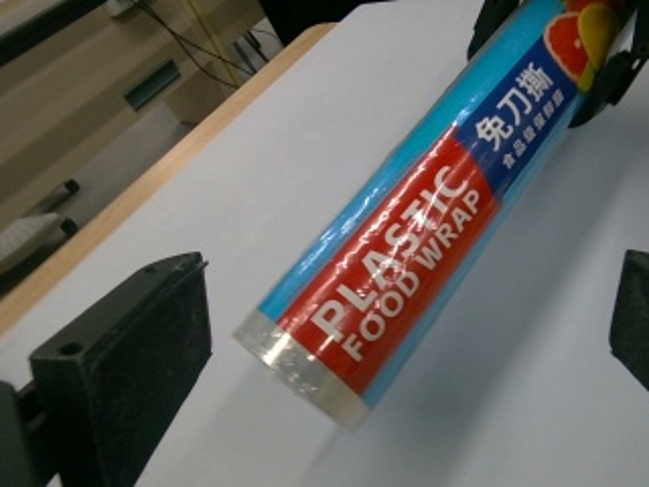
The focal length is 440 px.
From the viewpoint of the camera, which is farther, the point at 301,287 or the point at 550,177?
the point at 550,177

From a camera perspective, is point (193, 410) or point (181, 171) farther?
point (181, 171)

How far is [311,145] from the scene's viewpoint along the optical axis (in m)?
0.408

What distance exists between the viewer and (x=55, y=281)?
44.2 centimetres

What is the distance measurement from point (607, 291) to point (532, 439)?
3.38 inches

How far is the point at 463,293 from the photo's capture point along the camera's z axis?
24.6 centimetres

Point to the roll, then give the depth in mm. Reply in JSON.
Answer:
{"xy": [408, 234], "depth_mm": 163}

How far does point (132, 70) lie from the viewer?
133.5 centimetres

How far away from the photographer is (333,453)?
215 mm

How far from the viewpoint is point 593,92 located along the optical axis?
20.1 centimetres

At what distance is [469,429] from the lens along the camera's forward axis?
0.646ft

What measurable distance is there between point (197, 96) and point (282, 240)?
1511mm

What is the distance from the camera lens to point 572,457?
17.3cm

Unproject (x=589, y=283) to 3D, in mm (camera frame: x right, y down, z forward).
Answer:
(138, 21, 218)

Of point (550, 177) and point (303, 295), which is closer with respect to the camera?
point (303, 295)

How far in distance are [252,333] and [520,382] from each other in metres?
0.131

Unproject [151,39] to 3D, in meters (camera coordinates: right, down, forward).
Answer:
(-0.509, -0.603, 1.342)

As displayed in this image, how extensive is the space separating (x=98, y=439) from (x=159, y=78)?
1511mm
